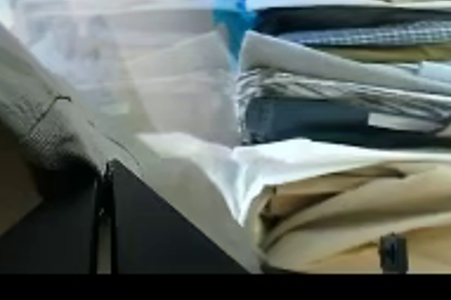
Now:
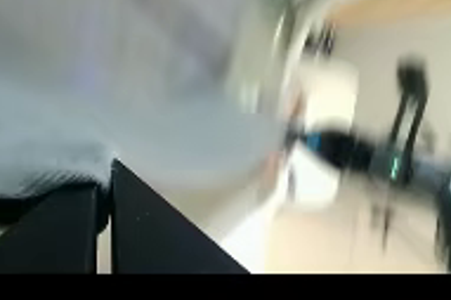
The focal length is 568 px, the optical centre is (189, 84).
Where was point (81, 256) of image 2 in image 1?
on the gripper
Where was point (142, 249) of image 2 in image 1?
on the gripper
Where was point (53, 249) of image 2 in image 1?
on the gripper
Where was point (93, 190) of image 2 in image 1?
on the gripper
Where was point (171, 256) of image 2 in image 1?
on the gripper
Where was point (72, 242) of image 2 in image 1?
on the gripper
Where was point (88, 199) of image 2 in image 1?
on the gripper
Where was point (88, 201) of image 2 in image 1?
on the gripper
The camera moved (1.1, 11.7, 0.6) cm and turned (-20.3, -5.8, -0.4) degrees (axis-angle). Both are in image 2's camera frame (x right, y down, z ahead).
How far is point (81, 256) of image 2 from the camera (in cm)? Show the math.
Same point in image 1: it moves with the camera, so can't triangulate
Depth by eye ≈ 10.5 cm
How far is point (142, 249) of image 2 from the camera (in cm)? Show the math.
Same point in image 1: it moves with the camera, so can't triangulate
Depth by eye ≈ 10.7 cm
